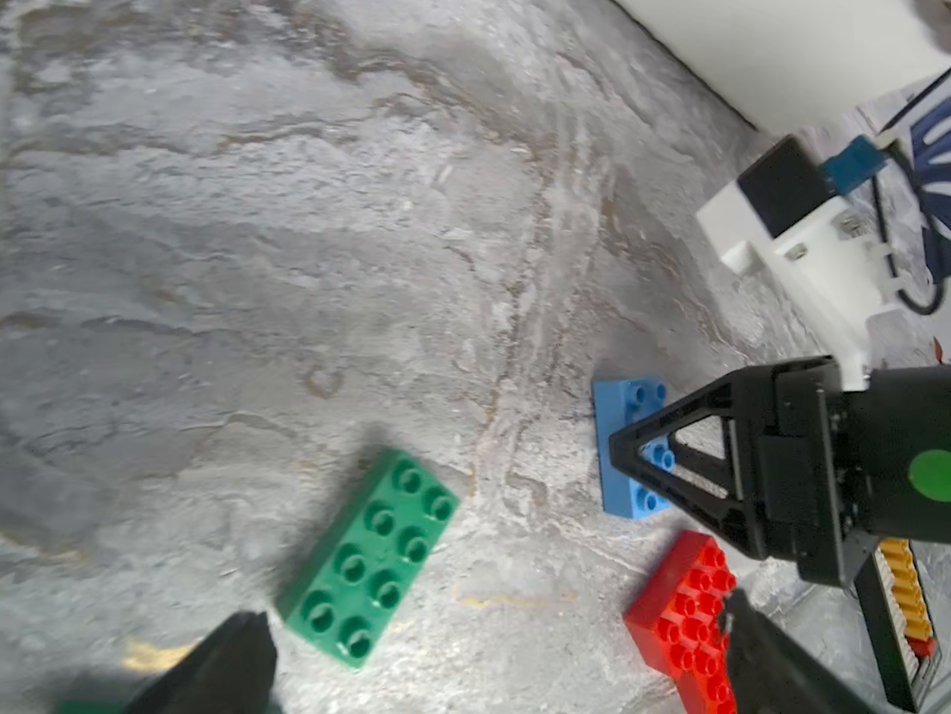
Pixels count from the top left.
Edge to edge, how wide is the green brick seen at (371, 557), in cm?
3.5 centimetres

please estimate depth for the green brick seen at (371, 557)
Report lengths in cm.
17.9 centimetres

